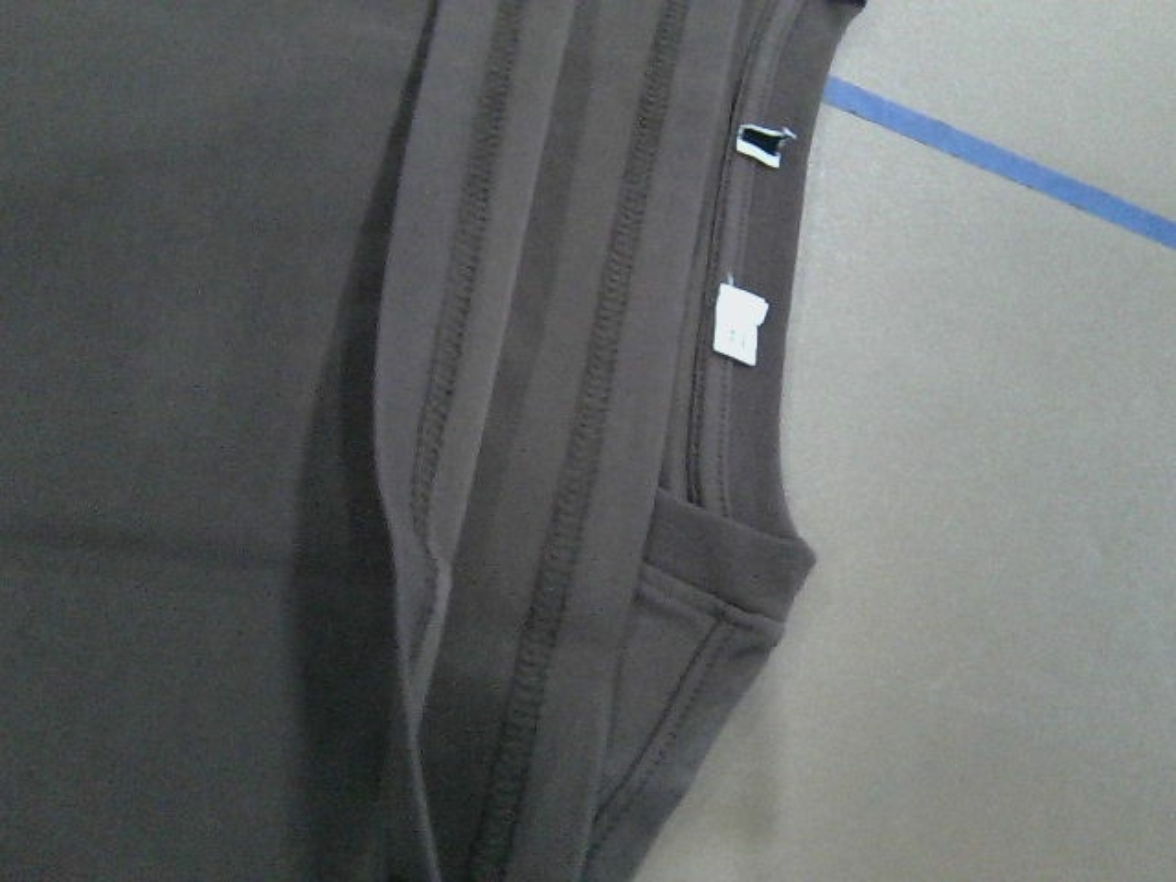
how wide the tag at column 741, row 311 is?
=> 12 mm
